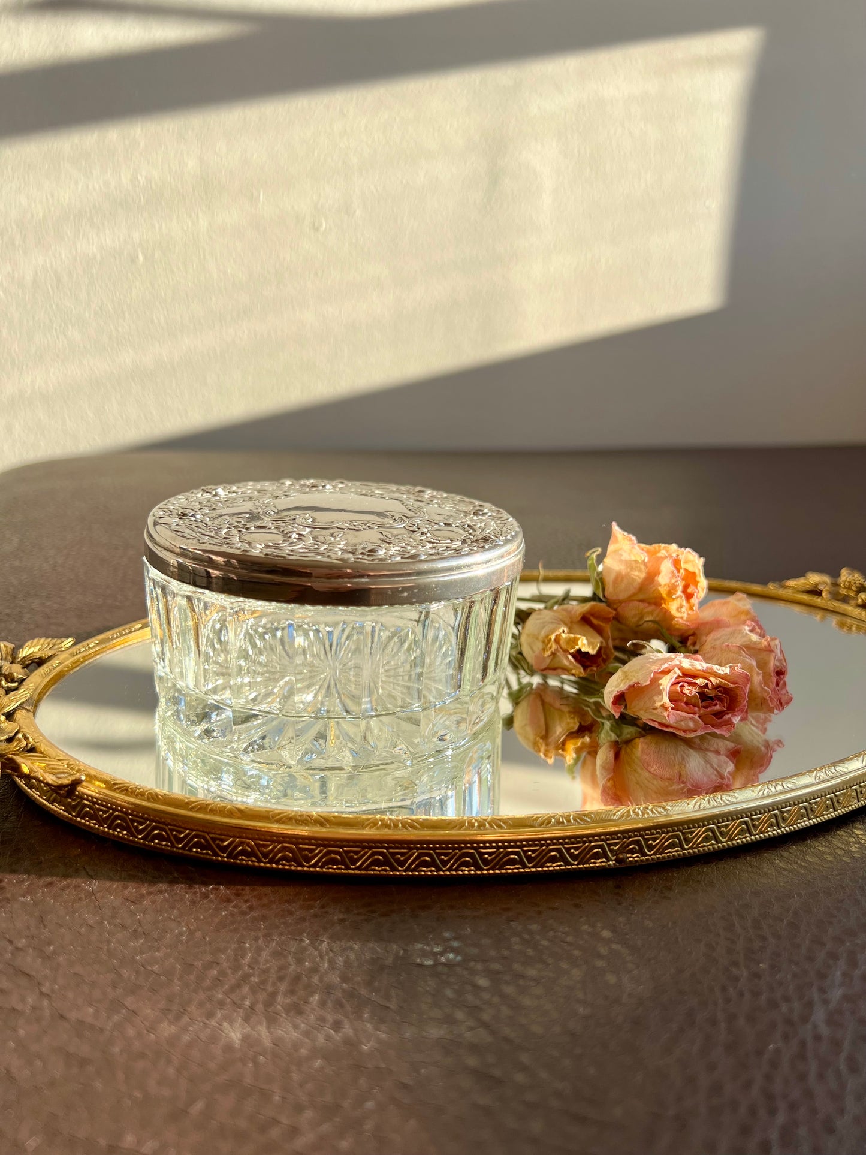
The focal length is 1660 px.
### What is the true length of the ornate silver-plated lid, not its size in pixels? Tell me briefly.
It's about 10.6 cm long.

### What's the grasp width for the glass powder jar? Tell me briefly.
Around 9.9 cm across.

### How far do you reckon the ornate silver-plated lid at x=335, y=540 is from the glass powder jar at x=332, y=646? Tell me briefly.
Approximately 3.1 cm.

